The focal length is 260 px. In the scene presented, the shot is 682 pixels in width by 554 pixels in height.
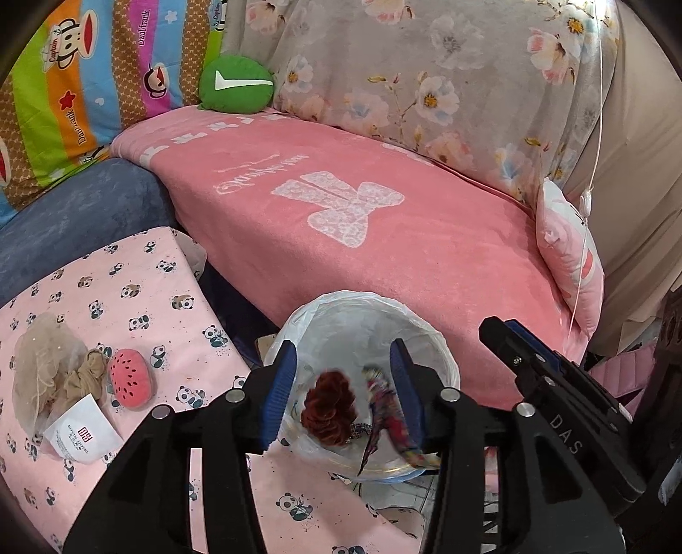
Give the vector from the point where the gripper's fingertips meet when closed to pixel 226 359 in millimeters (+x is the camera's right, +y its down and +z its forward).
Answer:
(-141, 67, 159)

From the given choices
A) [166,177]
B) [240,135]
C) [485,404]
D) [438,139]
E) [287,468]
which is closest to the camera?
[287,468]

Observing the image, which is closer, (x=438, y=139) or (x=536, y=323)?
(x=536, y=323)

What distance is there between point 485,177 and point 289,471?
3.199ft

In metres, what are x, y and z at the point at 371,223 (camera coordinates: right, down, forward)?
(0.056, -0.101, 0.488)

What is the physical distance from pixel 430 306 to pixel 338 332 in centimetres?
15.4

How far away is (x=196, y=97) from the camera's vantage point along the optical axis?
2.750ft

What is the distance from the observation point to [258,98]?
0.93m

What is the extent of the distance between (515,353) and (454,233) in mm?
465

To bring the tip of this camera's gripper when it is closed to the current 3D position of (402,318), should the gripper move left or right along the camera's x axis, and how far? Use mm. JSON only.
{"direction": "right", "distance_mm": 92}

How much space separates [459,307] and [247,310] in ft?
1.61

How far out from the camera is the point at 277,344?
11.85 inches

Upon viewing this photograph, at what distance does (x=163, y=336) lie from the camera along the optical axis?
0.28 metres

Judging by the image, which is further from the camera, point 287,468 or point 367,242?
point 367,242

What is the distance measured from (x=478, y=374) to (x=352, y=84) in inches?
39.14

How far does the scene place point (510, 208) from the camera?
73.6cm

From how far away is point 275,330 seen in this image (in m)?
0.60

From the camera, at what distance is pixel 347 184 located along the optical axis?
1.911 ft

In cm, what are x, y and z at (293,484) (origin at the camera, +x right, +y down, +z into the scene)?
(-5.0, 21.4, 20.5)

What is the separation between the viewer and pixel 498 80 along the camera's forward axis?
1.769 ft

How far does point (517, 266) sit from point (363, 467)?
0.52 meters

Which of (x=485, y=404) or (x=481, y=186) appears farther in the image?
(x=481, y=186)

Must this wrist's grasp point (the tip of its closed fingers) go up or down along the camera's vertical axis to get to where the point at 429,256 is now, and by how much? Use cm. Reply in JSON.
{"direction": "up", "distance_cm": 7.2}

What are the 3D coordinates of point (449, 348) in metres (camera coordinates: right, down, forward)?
(0.168, 0.113, 0.376)

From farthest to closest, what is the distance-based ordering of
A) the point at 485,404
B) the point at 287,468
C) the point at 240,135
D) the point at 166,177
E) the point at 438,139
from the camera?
the point at 438,139 > the point at 240,135 > the point at 166,177 > the point at 485,404 > the point at 287,468

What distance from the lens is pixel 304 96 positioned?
0.91 metres

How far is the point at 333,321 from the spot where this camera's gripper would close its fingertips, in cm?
26.8
